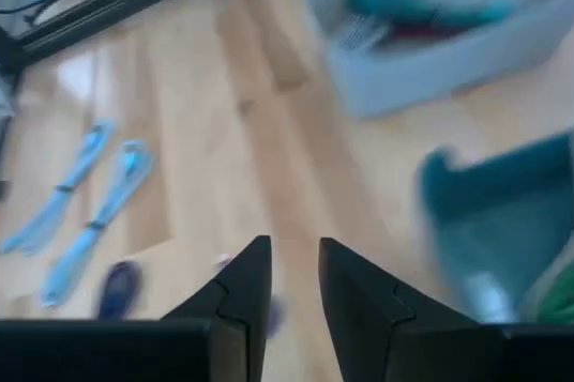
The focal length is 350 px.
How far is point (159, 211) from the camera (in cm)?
32.2
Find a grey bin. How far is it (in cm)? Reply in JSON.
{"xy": [389, 77], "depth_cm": 25.6}
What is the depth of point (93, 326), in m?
0.035
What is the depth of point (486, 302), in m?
0.207
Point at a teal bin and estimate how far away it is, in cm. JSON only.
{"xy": [499, 203], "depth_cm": 22.5}
